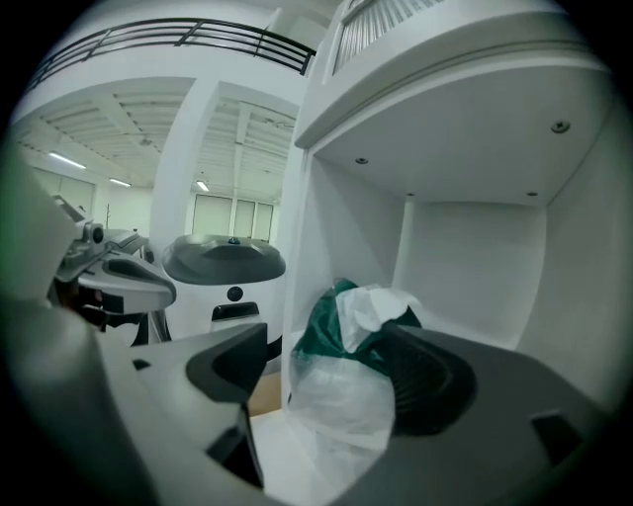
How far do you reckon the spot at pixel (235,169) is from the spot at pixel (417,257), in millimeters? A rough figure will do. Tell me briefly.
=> About 3821 mm, straight-line.
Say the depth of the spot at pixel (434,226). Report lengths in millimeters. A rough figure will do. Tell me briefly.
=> 238 mm from the camera.
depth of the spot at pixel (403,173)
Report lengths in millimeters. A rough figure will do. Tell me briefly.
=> 164 mm or so.
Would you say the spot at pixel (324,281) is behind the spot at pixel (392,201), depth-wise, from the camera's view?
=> no
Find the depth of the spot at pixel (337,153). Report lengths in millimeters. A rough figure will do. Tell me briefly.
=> About 150 mm from the camera.
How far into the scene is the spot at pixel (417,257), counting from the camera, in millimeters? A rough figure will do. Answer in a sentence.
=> The depth is 267 mm.
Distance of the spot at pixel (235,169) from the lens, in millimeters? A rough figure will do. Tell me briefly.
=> Roughly 2862 mm.
